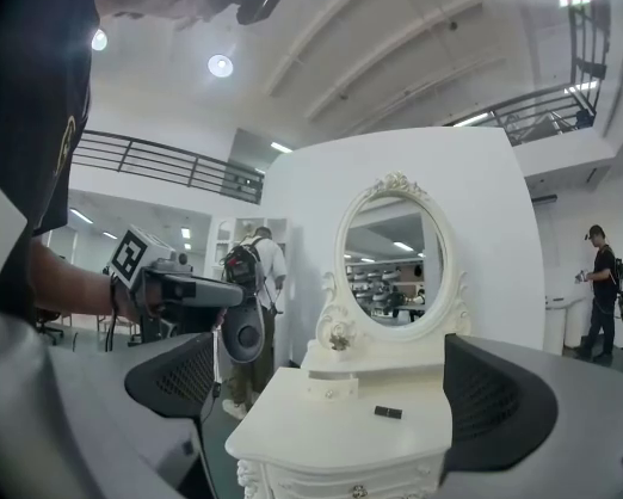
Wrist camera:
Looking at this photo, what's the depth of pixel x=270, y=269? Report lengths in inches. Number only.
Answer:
65.9
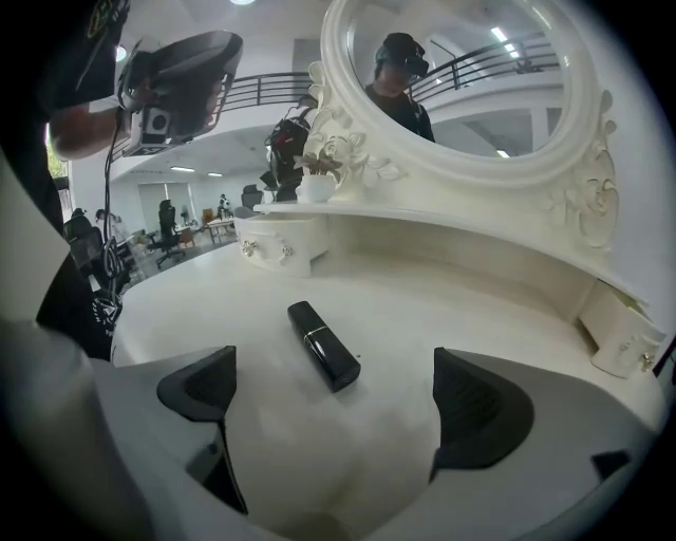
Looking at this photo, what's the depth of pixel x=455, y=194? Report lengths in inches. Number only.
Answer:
8.3
